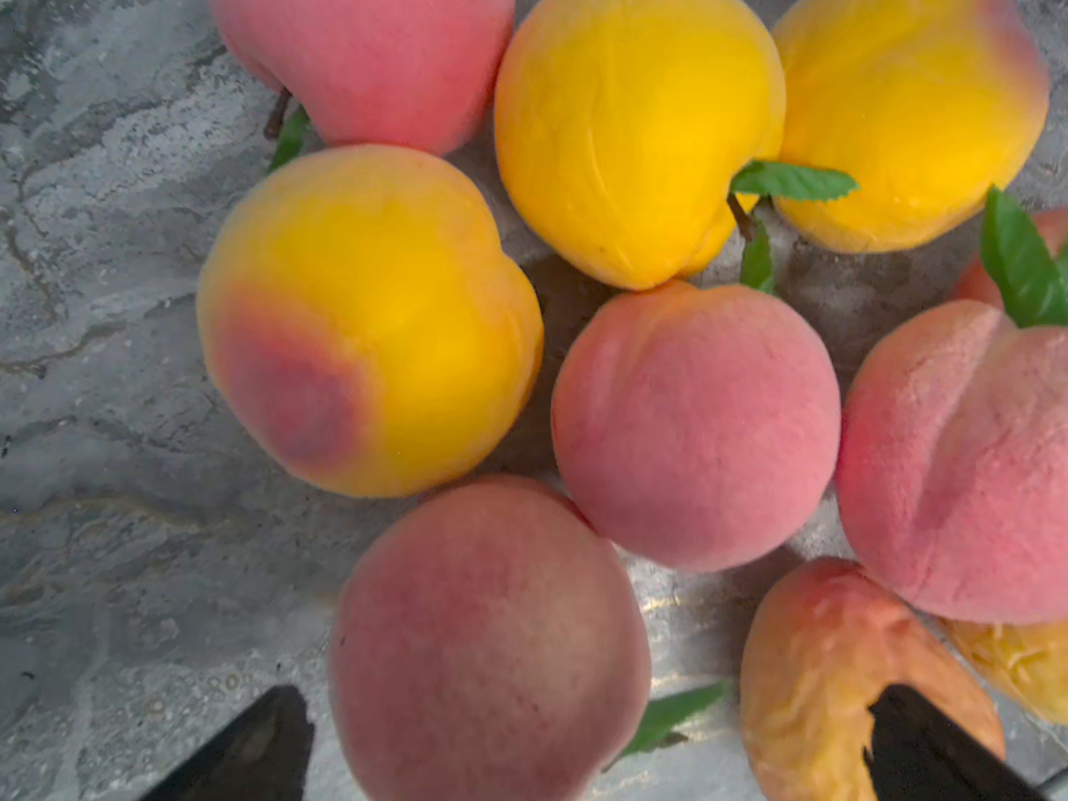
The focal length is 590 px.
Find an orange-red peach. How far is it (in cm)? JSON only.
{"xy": [485, 637], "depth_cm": 11.7}
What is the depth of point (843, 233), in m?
0.18
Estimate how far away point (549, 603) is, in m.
0.12
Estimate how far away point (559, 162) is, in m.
0.14
